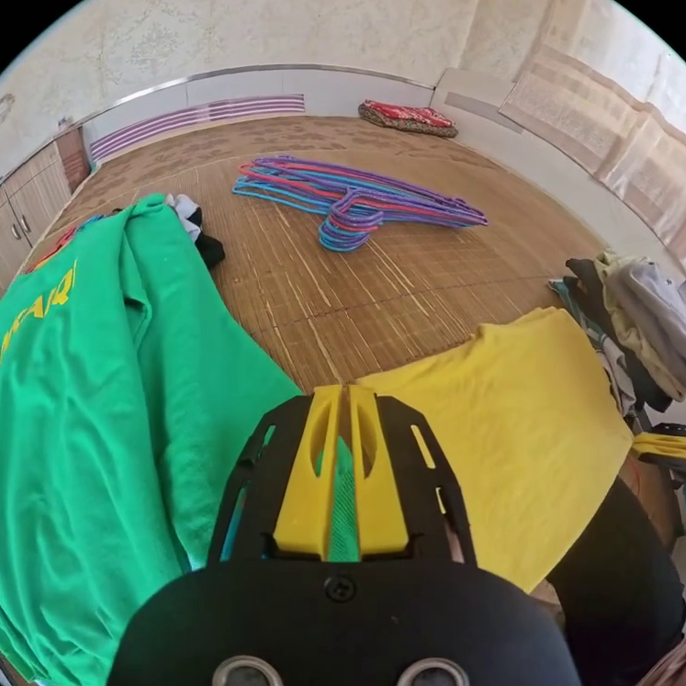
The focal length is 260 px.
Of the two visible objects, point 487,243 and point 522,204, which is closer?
point 487,243

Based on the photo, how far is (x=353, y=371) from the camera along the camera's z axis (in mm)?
241

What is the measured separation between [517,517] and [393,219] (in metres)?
0.466

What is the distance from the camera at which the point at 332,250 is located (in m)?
0.358

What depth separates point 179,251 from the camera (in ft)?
0.795

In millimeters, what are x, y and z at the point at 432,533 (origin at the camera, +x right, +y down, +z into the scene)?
(23, 49, 53)

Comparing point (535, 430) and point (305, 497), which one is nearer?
point (305, 497)

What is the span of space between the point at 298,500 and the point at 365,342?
20.8cm

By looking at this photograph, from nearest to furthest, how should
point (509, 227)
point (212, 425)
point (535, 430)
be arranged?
1. point (212, 425)
2. point (535, 430)
3. point (509, 227)

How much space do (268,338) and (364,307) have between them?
11.2 centimetres

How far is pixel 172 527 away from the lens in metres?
0.110

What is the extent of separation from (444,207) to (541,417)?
360mm

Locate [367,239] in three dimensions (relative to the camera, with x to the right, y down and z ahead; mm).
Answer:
(36, -159, 382)

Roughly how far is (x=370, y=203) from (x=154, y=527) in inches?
17.62

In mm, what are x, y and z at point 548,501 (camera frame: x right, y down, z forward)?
(198, 143, 167)

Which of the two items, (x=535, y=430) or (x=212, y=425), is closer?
(x=212, y=425)

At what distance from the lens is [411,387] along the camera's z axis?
218mm

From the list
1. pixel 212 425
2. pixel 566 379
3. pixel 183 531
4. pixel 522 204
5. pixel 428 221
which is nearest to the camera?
pixel 183 531

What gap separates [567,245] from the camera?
0.615 meters

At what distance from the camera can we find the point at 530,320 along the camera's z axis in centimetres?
31.1

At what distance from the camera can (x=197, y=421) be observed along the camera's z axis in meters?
0.152

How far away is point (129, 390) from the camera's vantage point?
5.71 inches

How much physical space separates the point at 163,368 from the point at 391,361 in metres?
0.204
